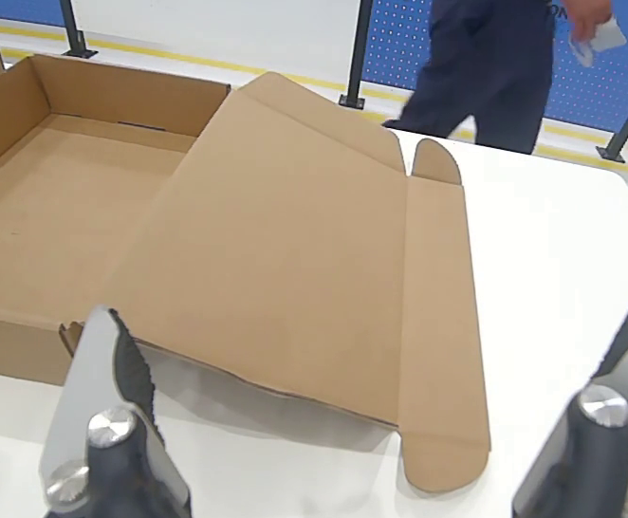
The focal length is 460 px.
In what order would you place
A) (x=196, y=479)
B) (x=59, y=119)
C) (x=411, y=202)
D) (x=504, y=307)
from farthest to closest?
(x=59, y=119) → (x=411, y=202) → (x=504, y=307) → (x=196, y=479)

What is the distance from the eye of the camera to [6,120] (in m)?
0.471

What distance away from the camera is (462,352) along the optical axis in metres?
0.339

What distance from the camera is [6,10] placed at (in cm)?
253.5

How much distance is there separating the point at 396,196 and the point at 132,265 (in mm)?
268

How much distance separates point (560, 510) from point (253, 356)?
0.222m

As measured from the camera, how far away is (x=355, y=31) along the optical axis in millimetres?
2301

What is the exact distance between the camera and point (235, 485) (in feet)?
0.865

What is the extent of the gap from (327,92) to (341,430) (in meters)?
2.426

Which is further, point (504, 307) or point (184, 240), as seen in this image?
point (504, 307)

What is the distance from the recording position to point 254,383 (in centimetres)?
25.5

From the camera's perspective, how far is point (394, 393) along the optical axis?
0.905ft

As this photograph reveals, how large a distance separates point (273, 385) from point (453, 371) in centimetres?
14.4

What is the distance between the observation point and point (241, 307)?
0.971ft

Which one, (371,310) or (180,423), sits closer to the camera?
(180,423)

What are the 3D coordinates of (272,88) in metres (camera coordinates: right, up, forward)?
(-0.042, 0.179, 0.492)

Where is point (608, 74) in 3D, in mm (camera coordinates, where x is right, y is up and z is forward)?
(1467, 927, 2137)

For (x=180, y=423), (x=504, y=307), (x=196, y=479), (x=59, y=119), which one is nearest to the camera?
(x=196, y=479)

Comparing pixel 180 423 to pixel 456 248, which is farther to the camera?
pixel 456 248

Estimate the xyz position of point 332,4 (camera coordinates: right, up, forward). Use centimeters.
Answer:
(9.4, 122.8, 223.1)

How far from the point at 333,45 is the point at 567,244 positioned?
2.202 metres

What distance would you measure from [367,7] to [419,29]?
277mm

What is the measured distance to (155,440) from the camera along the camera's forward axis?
0.279 feet
